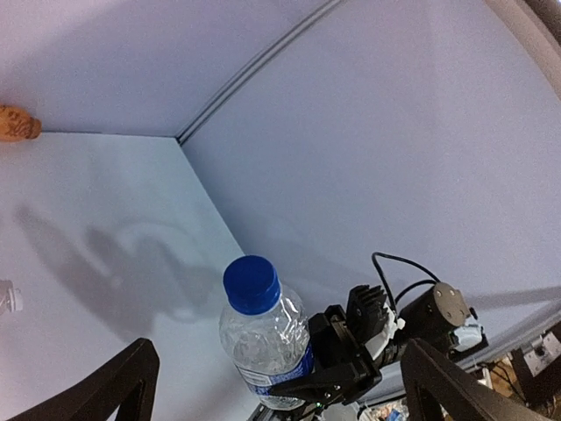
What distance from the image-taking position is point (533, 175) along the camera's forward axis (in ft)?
1.770

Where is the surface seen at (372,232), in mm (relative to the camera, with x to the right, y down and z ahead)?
(236, 67, 717)

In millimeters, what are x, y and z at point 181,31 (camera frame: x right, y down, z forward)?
(-196, -351, 508)

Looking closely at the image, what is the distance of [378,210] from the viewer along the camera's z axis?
70.6 centimetres

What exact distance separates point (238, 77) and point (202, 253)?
488mm

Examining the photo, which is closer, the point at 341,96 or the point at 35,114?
the point at 35,114

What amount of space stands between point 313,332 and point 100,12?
0.550 meters

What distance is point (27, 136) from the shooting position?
1.345 feet

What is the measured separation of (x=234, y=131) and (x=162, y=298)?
509 mm

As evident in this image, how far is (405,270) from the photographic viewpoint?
694 millimetres

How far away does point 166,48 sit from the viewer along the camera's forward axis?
52.7 cm

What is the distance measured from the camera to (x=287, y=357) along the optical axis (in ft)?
0.615

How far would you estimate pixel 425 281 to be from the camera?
540mm

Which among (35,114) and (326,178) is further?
(326,178)

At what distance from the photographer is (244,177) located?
2.736 ft

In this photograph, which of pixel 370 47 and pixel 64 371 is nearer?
pixel 64 371

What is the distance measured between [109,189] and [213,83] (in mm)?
400

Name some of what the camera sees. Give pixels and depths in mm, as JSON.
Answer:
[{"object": "blue cap", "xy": [252, 283], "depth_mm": 153}]
